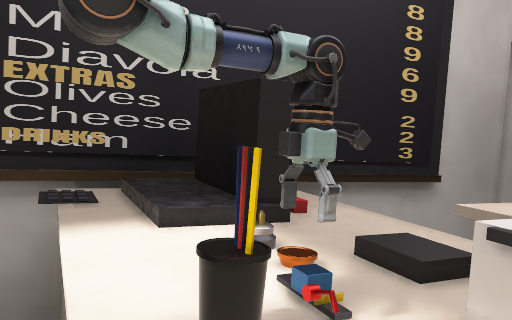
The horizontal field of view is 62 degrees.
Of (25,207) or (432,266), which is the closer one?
(432,266)

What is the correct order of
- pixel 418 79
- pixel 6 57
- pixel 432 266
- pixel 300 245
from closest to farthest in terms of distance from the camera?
1. pixel 432 266
2. pixel 300 245
3. pixel 6 57
4. pixel 418 79

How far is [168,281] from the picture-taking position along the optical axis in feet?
2.73

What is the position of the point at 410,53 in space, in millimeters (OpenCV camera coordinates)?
(1014, -699, 2805)

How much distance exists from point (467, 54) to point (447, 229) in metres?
1.31

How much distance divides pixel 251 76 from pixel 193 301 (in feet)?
5.67

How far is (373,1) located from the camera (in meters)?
2.64

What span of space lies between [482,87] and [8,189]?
320.5cm

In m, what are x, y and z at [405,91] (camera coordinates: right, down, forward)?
(0.985, -0.451, 2.815)

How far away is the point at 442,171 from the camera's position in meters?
3.14

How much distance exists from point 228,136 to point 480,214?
0.93 metres

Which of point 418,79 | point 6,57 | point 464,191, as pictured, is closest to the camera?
point 6,57

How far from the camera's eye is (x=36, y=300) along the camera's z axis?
2.02 metres

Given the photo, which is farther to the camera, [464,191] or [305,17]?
[464,191]

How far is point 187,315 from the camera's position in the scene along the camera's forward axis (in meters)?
0.69

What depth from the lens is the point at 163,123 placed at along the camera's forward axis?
2.14 m

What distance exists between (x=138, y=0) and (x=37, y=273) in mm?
1918

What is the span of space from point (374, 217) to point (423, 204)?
1.63 meters

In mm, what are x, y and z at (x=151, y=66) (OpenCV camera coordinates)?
(-510, -456, 2086)

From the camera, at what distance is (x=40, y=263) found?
2015 millimetres

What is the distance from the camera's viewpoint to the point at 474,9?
10.292 ft

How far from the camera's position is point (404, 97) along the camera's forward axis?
2816 mm

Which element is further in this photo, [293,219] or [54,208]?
[54,208]
